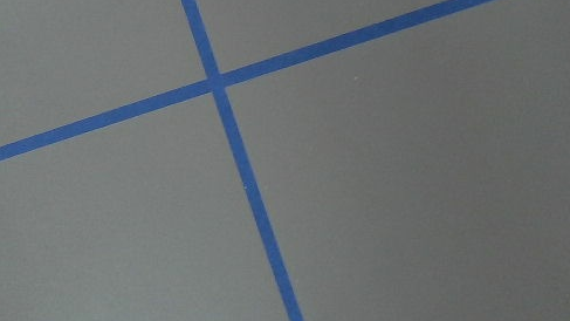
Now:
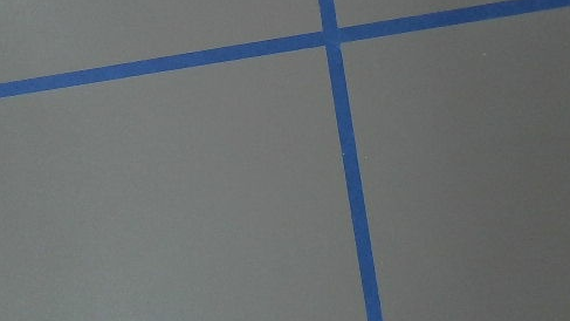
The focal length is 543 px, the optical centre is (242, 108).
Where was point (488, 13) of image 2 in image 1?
[353, 39]
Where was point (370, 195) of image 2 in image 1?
[275, 221]
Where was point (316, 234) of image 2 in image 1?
[233, 264]
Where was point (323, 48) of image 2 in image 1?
[210, 94]
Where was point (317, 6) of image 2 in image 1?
[198, 57]
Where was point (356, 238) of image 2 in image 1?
[269, 262]
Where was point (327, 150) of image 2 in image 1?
[229, 186]
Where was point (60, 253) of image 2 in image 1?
[6, 317]
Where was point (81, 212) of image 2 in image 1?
[18, 278]
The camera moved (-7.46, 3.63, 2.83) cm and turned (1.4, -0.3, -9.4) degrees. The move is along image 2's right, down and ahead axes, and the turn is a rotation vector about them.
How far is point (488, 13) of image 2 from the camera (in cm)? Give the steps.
Match in image 1: (353, 39)
Lens distortion: small
With the camera's turn undone = (353, 39) rotated by (-1.4, 0.3, 9.4) degrees = (364, 72)
Parallax in x = 364 - 488 = -124 px
Pixels from centre = 364 - 242 = 122 px
Depth = (focal length * move right - pixels from centre * move ahead) / parallax = (543 * (-7.46) - 122 * 2.83) / (-124) = (-4050.78 - 345.26) / (-124) = -4396.04 / (-124) = 35.5 cm
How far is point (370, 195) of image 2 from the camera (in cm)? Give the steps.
Match in image 1: (275, 221)
Lens distortion: small
With the camera's turn undone = (275, 221) rotated by (-1.4, 0.3, 9.4) degrees = (258, 239)
Parallax in x = 258 - 370 = -112 px
Pixels from centre = 258 - 242 = 16 px
Depth = (focal length * move right - pixels from centre * move ahead) / parallax = (543 * (-7.46) - 16 * 2.83) / (-112) = (-4050.78 - 45.28) / (-112) = -4096.06 / (-112) = 36.6 cm
